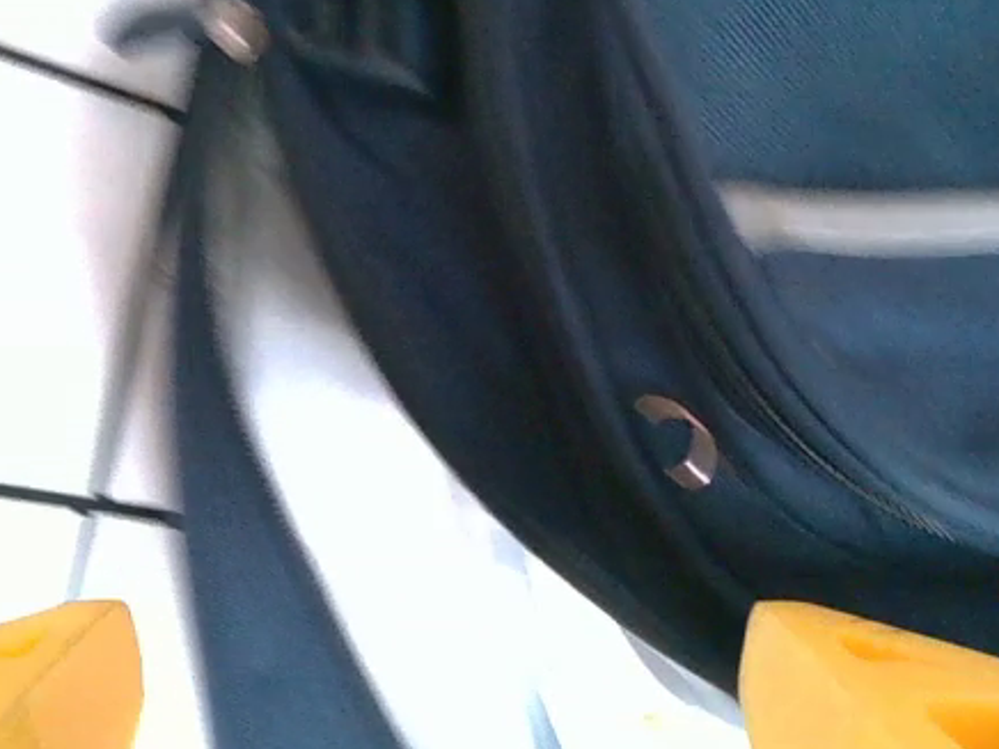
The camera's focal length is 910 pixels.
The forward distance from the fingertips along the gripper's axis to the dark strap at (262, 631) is 7.1cm.
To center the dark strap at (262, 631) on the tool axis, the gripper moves 3.7cm left and 7.1cm down.
